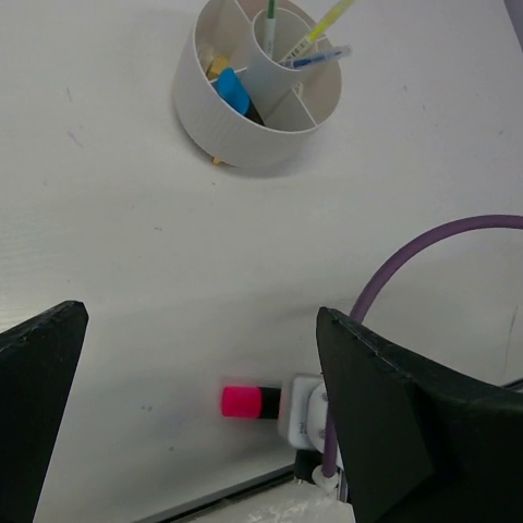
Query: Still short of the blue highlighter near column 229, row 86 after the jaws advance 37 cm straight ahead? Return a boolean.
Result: False
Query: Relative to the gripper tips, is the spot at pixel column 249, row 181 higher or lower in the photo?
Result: Higher.
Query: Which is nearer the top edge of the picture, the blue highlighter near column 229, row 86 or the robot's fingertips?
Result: The blue highlighter near column 229, row 86.
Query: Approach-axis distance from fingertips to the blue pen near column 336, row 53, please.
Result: About 244 mm.
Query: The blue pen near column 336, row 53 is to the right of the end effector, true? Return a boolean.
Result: True
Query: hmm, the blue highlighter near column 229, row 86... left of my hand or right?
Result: Right.
